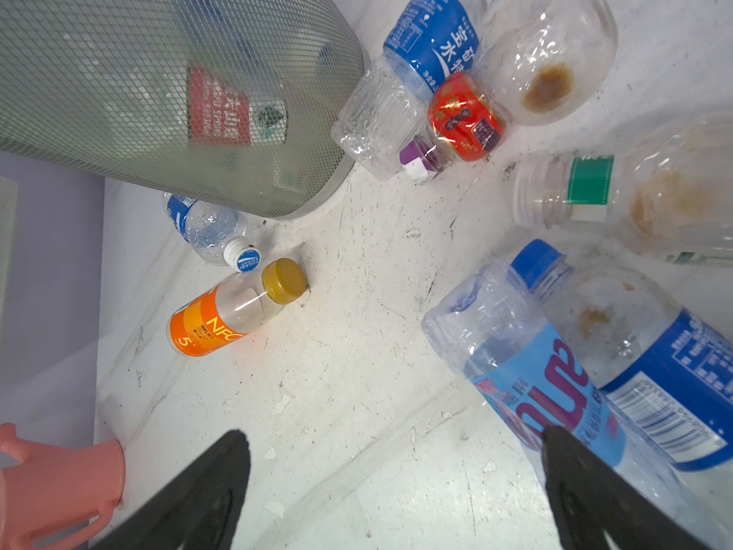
Determine the left-right offset of the bottle seen at (251,296) from the fingertips. [inches]
left: 5.4

